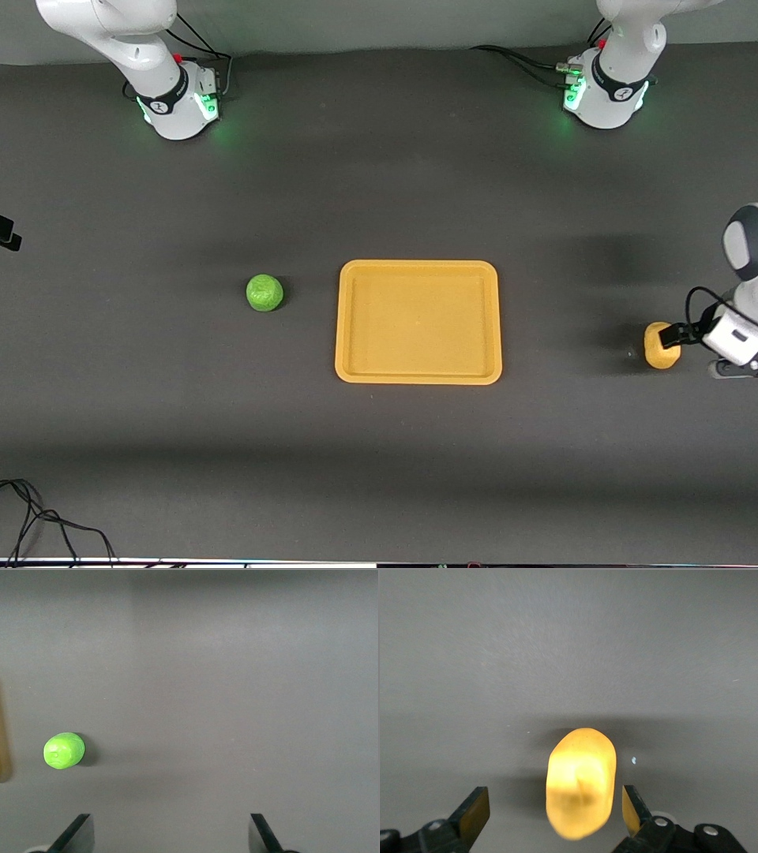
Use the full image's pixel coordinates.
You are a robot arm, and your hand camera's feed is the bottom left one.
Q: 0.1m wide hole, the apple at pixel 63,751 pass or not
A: Yes.
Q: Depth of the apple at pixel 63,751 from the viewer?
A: 531mm.
